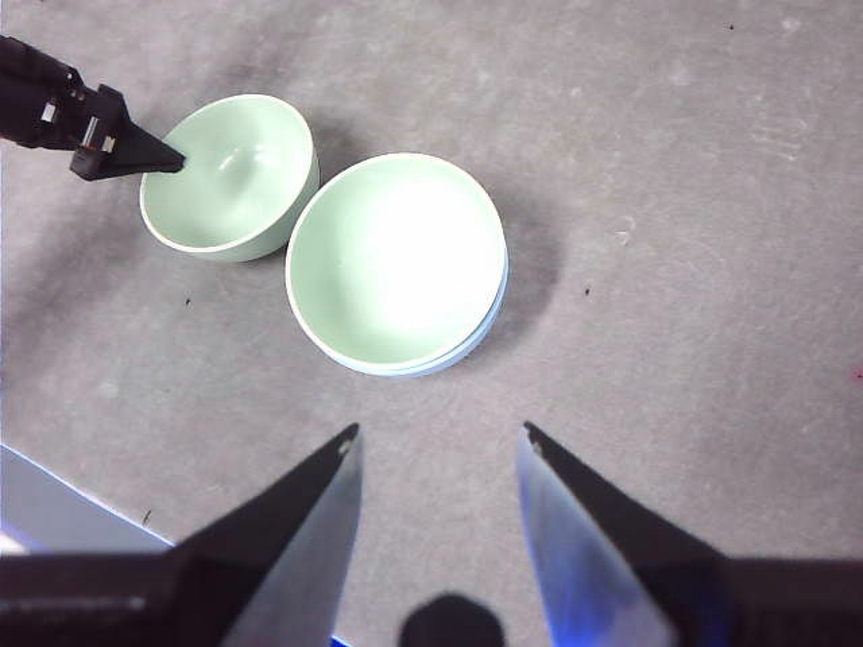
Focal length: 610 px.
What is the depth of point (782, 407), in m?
0.35
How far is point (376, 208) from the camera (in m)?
0.42
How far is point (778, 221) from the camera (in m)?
0.39
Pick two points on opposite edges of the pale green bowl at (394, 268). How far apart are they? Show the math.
Physical size ≈ 13.8 cm
Edges: (300, 325), (489, 199)
Size in pixels = √((489 − 300)² + (325 − 199)²) = 227 px
